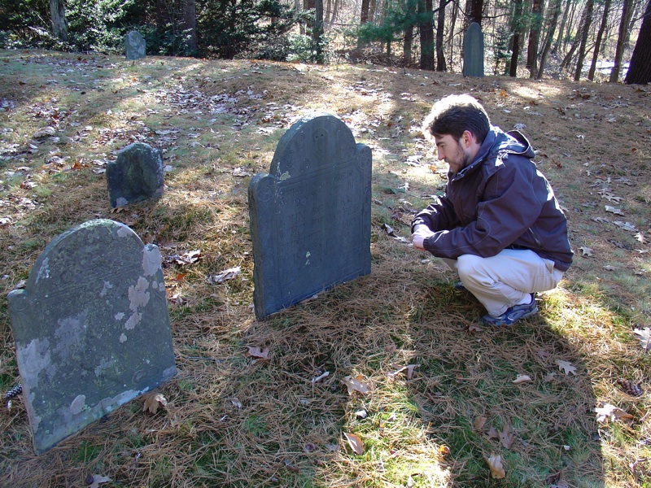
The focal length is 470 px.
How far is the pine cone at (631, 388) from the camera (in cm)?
323.6
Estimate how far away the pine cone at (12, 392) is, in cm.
312.9
